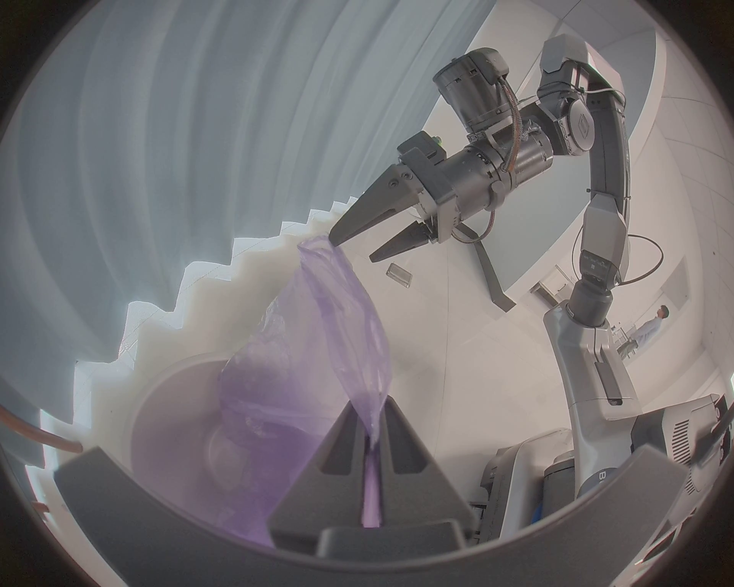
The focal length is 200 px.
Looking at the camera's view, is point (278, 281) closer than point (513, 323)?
Yes

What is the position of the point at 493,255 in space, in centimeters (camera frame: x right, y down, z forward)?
(97.3, -29.2, 135.0)

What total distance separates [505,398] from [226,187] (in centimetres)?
111.8

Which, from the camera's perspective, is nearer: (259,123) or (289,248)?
(259,123)

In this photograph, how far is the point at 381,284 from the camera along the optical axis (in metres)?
0.791

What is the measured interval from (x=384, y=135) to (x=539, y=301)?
1.995m

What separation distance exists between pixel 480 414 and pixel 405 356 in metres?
0.332

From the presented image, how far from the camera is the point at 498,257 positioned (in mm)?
1279

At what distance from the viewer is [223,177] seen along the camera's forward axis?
0.350m

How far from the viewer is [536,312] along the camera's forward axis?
4.452 feet

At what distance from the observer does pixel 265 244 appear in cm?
70.1

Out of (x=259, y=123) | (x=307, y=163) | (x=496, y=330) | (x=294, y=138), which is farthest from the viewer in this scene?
(x=496, y=330)

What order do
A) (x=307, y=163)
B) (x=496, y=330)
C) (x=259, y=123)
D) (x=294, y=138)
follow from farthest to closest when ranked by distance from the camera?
1. (x=496, y=330)
2. (x=307, y=163)
3. (x=294, y=138)
4. (x=259, y=123)

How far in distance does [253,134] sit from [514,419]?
1206 mm

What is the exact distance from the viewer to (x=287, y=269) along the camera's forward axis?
664mm

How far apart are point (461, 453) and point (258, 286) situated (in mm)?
793

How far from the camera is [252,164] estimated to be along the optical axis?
41.9cm

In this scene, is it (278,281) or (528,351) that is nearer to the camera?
(278,281)

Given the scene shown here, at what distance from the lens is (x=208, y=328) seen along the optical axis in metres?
0.436

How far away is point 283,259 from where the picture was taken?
0.688 metres

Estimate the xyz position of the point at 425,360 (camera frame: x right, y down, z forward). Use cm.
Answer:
(19.3, 21.9, 61.9)

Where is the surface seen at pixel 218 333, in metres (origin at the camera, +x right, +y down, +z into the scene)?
(-0.386, 0.103, 0.439)

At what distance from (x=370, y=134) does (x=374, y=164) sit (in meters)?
0.282
